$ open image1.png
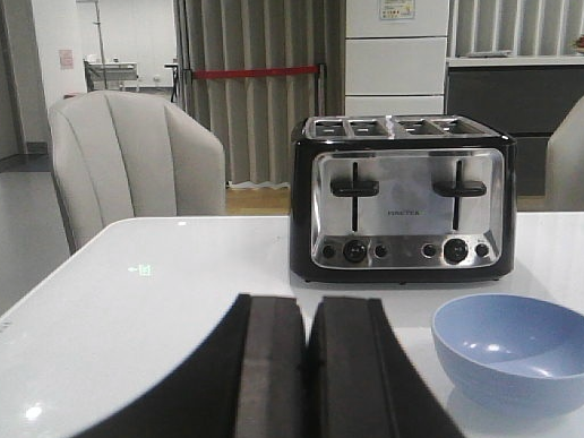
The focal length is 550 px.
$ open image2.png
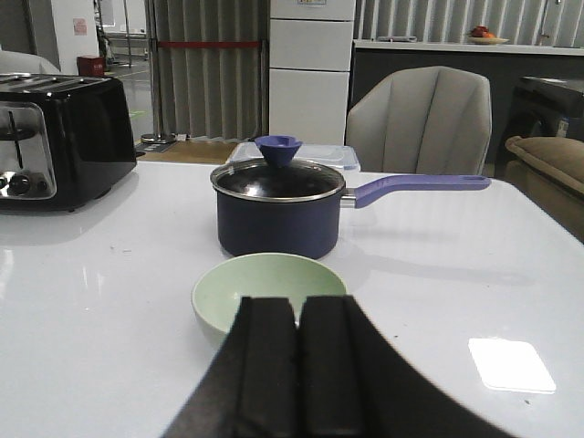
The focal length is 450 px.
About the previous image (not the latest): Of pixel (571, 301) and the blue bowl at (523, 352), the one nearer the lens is the blue bowl at (523, 352).
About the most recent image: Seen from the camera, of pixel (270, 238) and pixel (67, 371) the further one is pixel (270, 238).
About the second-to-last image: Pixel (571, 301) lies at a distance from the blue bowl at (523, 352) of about 166 mm.
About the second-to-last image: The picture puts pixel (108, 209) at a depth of 1534 mm.
